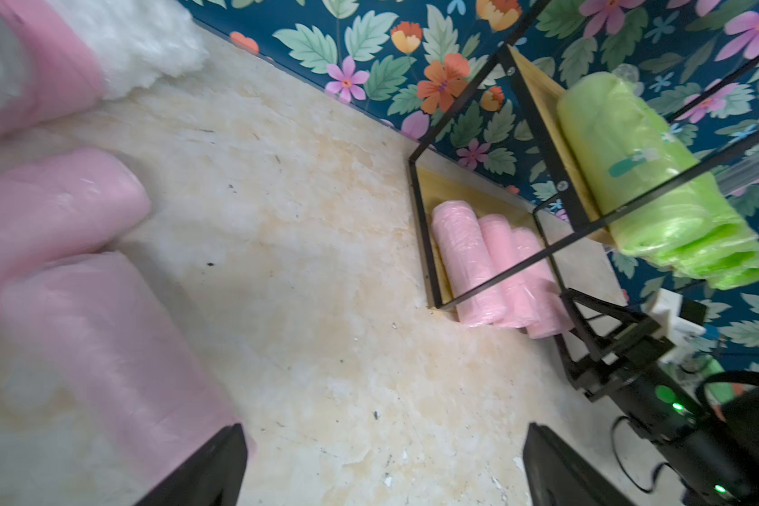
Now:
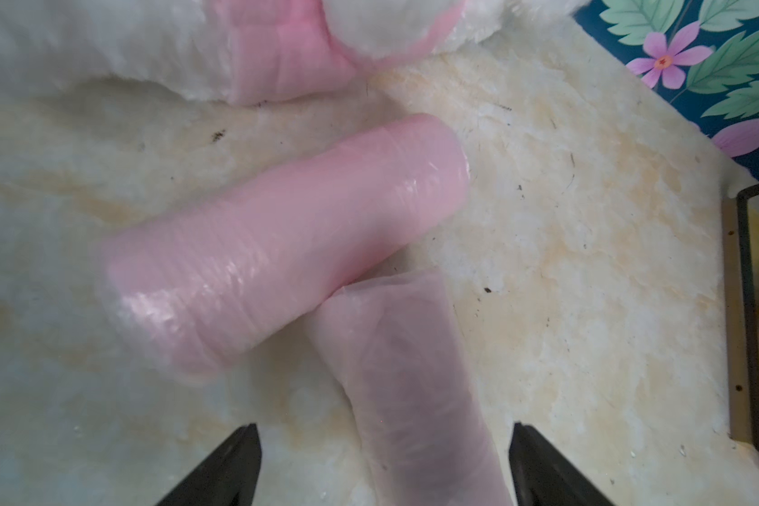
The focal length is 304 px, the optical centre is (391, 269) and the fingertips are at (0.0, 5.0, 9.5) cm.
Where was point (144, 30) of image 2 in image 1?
out of view
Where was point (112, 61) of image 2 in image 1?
out of view
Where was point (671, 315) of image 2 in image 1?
[375, 246]
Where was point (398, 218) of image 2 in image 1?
[64, 224]
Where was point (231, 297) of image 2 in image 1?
out of view
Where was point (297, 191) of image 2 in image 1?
out of view
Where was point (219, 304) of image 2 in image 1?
out of view
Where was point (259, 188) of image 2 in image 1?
out of view
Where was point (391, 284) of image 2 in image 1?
[51, 269]
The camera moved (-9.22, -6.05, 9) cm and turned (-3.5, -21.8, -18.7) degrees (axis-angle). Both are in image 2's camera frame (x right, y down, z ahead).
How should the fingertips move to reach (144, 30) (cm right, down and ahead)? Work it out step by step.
In image 1: out of view, so can't triangulate
Estimated depth ≈ 7.9 cm
Right of the camera ≈ -6.4 cm
Down from the camera ≈ -5.9 cm
From the fingertips = (right, down, depth) − fingertips = (-6.4, -5.9, 7.9) − (0.0, 5.0, 9.5) = (-6.4, -10.9, -1.6) cm
Between the fingers? no
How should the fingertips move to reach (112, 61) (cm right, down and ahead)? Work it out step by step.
In image 1: out of view, so can't triangulate
Estimated depth ≈ 8.1 cm
Right of the camera ≈ -7.4 cm
Down from the camera ≈ -5.2 cm
From the fingertips = (right, down, depth) − fingertips = (-7.4, -5.2, 8.1) − (0.0, 5.0, 9.5) = (-7.4, -10.2, -1.4) cm
Between the fingers? no
